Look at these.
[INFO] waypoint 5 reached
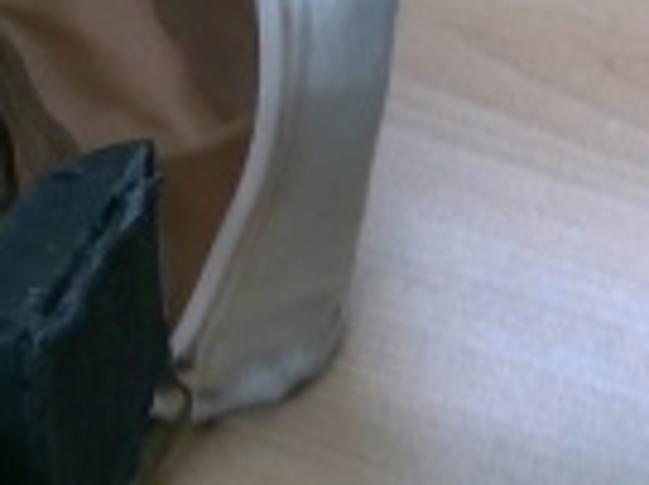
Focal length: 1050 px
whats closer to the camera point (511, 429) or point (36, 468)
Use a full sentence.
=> For point (511, 429) versus point (36, 468), closer to the camera is point (36, 468).
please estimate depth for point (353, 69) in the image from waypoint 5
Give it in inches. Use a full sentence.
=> The distance between the camera and point (353, 69) in the image from waypoint 5 comes out to 4.8 in.
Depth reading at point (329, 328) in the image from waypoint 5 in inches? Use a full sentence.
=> The z-distance from the camera to point (329, 328) in the image from waypoint 5 is 6.8 in.
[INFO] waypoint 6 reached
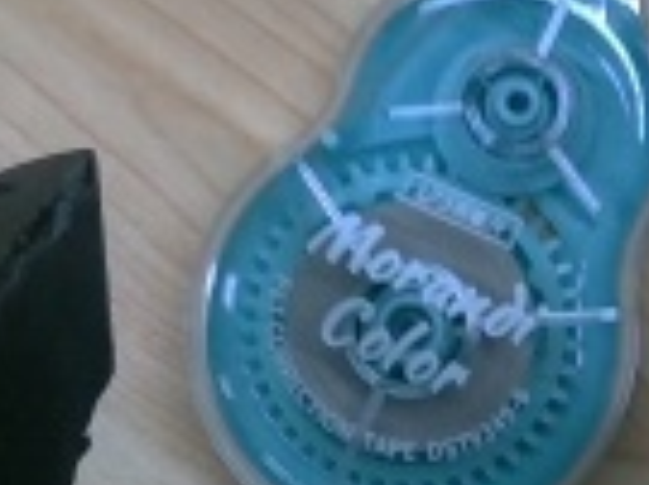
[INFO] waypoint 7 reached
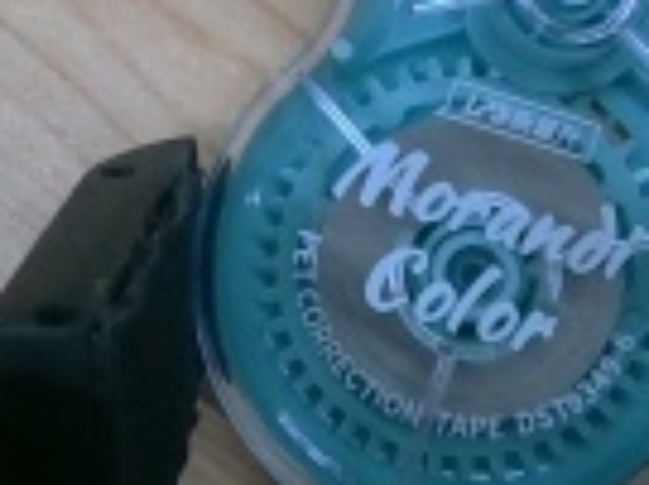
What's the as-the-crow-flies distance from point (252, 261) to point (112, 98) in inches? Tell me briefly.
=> distance from point (252, 261) to point (112, 98) is roughly 1.3 in
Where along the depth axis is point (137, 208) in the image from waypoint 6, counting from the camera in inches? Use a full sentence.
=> The photo places point (137, 208) in the image from waypoint 6 at a depth of 5.4 in.
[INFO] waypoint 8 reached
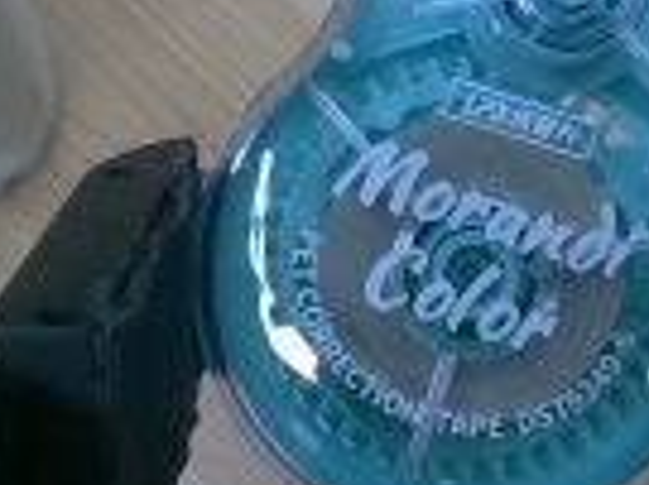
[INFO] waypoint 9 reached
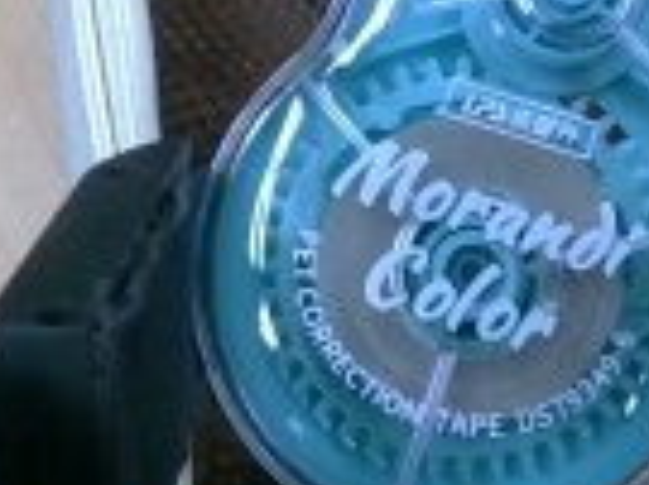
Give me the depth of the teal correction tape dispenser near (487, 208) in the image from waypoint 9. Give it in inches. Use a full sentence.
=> Relative to the camera, the teal correction tape dispenser near (487, 208) in the image from waypoint 9 sits at a depth of 3.7 in.
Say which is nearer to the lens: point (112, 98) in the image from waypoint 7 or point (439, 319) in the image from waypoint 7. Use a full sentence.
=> In the comparison between point (112, 98) in the image from waypoint 7 and point (439, 319) in the image from waypoint 7, the closer to the camera is point (439, 319) in the image from waypoint 7.
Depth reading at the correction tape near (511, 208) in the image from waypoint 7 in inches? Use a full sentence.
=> As far as I can tell, the correction tape near (511, 208) in the image from waypoint 7 is 3.2 in from the camera.
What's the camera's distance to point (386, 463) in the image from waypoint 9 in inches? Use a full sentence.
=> The camera is separated from point (386, 463) in the image from waypoint 9 by 3.7 in.
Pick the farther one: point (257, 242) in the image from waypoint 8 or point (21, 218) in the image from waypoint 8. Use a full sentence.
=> Checking point (257, 242) in the image from waypoint 8 against point (21, 218) in the image from waypoint 8, the farther from the camera turns out to be point (21, 218) in the image from waypoint 8.
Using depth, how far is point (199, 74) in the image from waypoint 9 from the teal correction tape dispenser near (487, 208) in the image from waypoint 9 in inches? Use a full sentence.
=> distance from point (199, 74) in the image from waypoint 9 to the teal correction tape dispenser near (487, 208) in the image from waypoint 9 is roughly 4.2 in
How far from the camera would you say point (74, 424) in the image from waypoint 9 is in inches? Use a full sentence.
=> Along the camera's viewing axis, point (74, 424) in the image from waypoint 9 is 2.8 in out.
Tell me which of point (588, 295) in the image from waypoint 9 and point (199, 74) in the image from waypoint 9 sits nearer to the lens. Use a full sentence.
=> Comparing how far point (588, 295) in the image from waypoint 9 and point (199, 74) in the image from waypoint 9 are from the camera, the nearer is point (588, 295) in the image from waypoint 9.
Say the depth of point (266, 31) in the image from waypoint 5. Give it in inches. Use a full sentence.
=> Seen from the camera, point (266, 31) in the image from waypoint 5 lies at a depth of 4.5 in.
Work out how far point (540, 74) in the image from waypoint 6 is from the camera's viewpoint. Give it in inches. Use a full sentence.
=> The distance between the lens and point (540, 74) in the image from waypoint 6 is 4.8 in.
